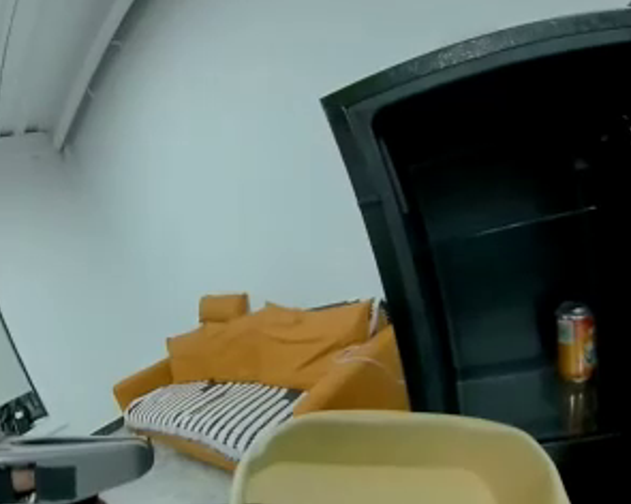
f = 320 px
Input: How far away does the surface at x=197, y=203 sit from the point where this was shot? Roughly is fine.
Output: 177 cm
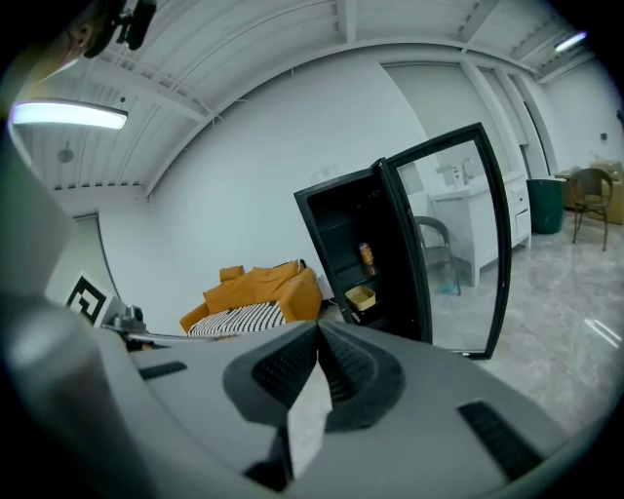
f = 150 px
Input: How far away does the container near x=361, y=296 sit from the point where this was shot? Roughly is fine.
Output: 74 cm
